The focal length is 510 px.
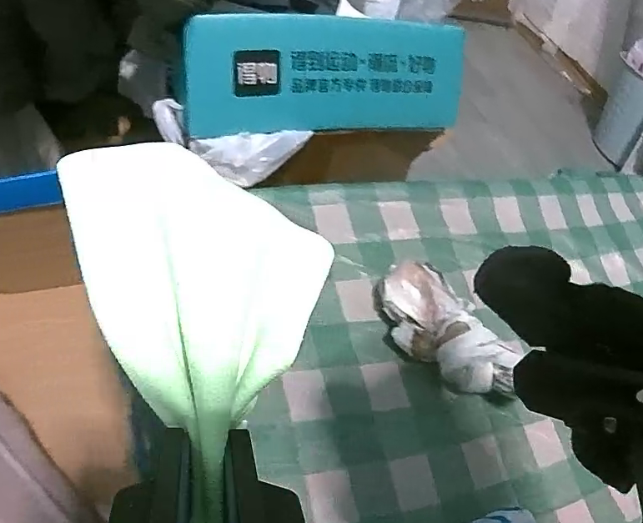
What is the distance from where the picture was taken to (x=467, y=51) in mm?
1550

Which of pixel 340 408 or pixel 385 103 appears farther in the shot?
pixel 385 103

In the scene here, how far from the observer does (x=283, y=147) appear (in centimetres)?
55.6

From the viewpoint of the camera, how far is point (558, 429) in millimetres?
355

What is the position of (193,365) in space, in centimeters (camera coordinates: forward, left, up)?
(11.9, 3.1, -2.5)

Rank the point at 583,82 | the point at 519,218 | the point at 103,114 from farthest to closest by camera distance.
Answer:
1. the point at 583,82
2. the point at 103,114
3. the point at 519,218

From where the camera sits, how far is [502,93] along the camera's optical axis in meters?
1.409

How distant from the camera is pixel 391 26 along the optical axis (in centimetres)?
54.0

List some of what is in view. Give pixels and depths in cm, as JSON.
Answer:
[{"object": "light green cloth", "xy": [195, 283], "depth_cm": 12.7}]

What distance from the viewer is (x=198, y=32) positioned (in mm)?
468

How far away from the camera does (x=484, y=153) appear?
3.887 feet

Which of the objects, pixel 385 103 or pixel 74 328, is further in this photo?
pixel 385 103

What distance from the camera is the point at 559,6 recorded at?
155.9 centimetres

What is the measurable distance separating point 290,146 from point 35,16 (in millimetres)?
323

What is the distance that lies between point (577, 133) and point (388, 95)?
3.555 feet

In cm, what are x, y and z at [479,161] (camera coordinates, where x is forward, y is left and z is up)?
(116.3, -38.3, 23.8)

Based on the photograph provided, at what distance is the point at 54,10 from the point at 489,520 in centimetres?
59.9

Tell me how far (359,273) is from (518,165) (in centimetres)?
95.6
